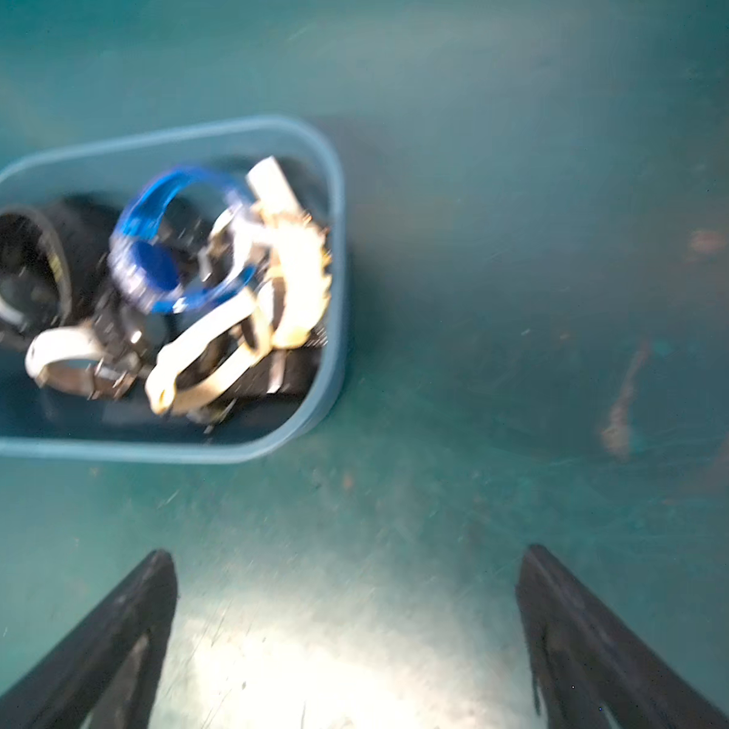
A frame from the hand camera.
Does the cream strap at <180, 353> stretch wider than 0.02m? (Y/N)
Y
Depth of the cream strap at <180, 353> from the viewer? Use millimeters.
210
